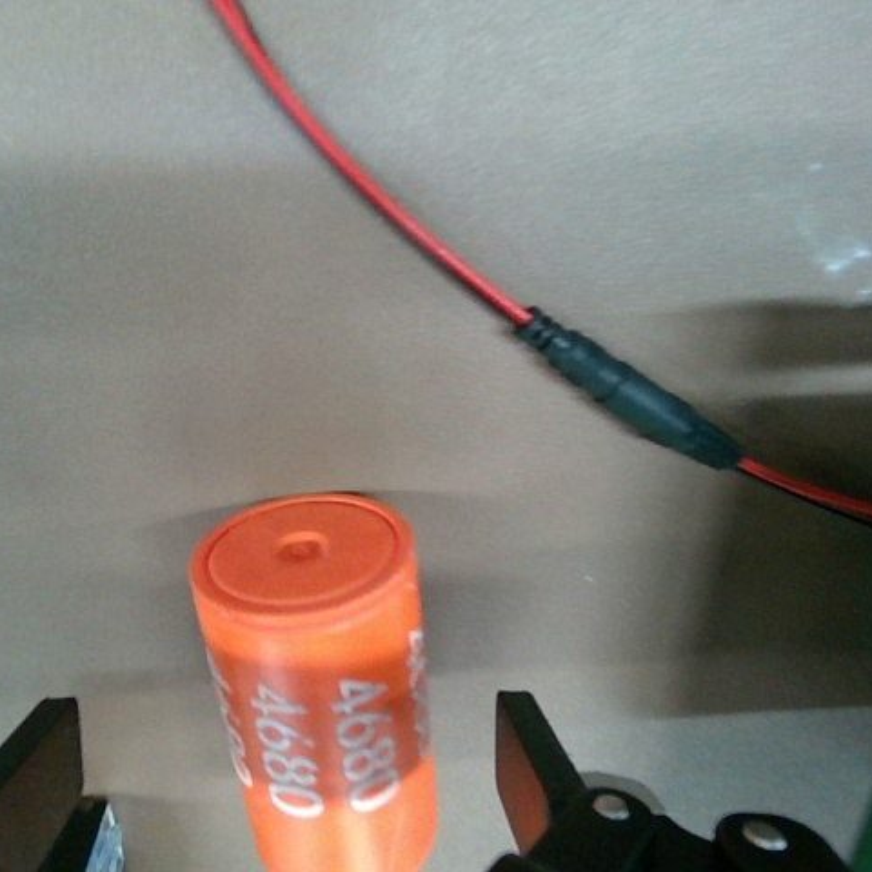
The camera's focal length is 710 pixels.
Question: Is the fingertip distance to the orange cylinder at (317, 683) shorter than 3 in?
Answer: yes

